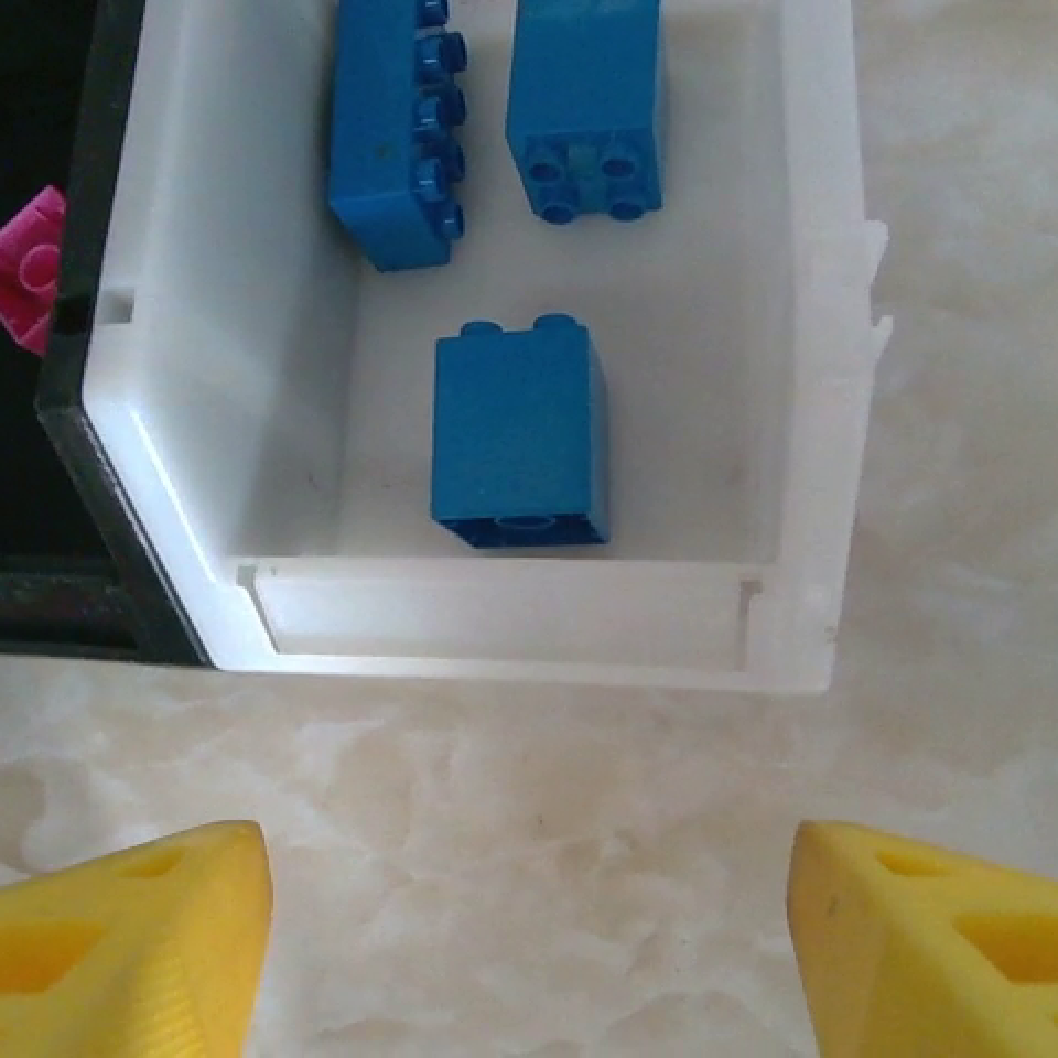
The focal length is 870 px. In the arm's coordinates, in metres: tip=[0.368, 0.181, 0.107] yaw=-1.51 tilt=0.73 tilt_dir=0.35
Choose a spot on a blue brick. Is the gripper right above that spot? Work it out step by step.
Blue brick: pixel (585, 120)
Where the gripper would land: (638, 808)
Gap right in the picture ≈ -0.001 m
Gap up in the picture ≈ 0.140 m
Picture right, in the arm's axes = (cos(yaw), sin(yaw)) = (cos(-1.51), sin(-1.51)) = (0.061, -0.998)
Picture up, in the arm's axes = (-sin(yaw), cos(yaw)) = (0.998, 0.061)
Move = gap right · picture right + gap up · picture up = -0.001 · (0.061, -0.998) + 0.140 · (0.998, 0.061) = (0.140, 0.010) m
Target = tip + move = (0.368, 0.181) + (0.140, 0.010) = (0.508, 0.191) m
Length of the move = √(0.140² + 0.010²) = 0.140 m
Lined up (within 0.02 m)? 0.140 ≥ 0.02, so no
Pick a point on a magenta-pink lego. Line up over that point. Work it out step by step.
Magenta-pink lego: pixel (12, 270)
Where the gripper would land: (638, 808)
Gap right in the picture ≈ -0.153 m
Gap up in the picture ≈ 0.133 m
Picture right, in the arm's axes = (cos(yaw), sin(yaw)) = (cos(-1.51), sin(-1.51)) = (0.061, -0.998)
Picture up, in the arm's axes = (-sin(yaw), cos(yaw)) = (0.998, 0.061)
Move = gap right · picture right + gap up · picture up = -0.153 · (0.061, -0.998) + 0.133 · (0.998, 0.061) = (0.123, 0.161) m
Target = tip + move = (0.368, 0.181) + (0.123, 0.161) = (0.491, 0.342) m
Length of the move = √(0.123² + 0.161²) = 0.203 m
Lined up already (within 0.02 m)? 0.203 ≥ 0.02, so no
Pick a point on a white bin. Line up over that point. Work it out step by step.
White bin: pixel (256, 380)
Where the gripper would land: (638, 808)
Gap right in the picture ≈ -0.069 m
Gap up in the picture ≈ 0.085 m
Picture right, in the arm's axes = (cos(yaw), sin(yaw)) = (cos(-1.51), sin(-1.51)) = (0.061, -0.998)
Picture up, in the arm's axes = (-sin(yaw), cos(yaw)) = (0.998, 0.061)
Move = gap right · picture right + gap up · picture up = -0.069 · (0.061, -0.998) + 0.085 · (0.998, 0.061) = (0.081, 0.074) m
Target = tip + move = (0.368, 0.181) + (0.081, 0.074) = (0.449, 0.255) m
Length of the move = √(0.081² + 0.074²) = 0.110 m
Lined up already (within 0.02 m)? 0.110 ≥ 0.02, so no
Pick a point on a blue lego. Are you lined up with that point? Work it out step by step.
Blue lego: pixel (521, 395)
Where the gripper would land: (638, 808)
Gap right in the picture ≈ -0.016 m
Gap up in the picture ≈ 0.080 m
Picture right, in the arm's axes = (cos(yaw), sin(yaw)) = (cos(-1.51), sin(-1.51)) = (0.061, -0.998)
Picture up, in the arm's axes = (-sin(yaw), cos(yaw)) = (0.998, 0.061)
Move = gap right · picture right + gap up · picture up = -0.016 · (0.061, -0.998) + 0.080 · (0.998, 0.061) = (0.079, 0.021) m
Target = tip + move = (0.368, 0.181) + (0.079, 0.021) = (0.447, 0.202) m
Length of the move = √(0.079² + 0.021²) = 0.082 m
Lined up (within 0.02 m)? 0.082 ≥ 0.02, so no
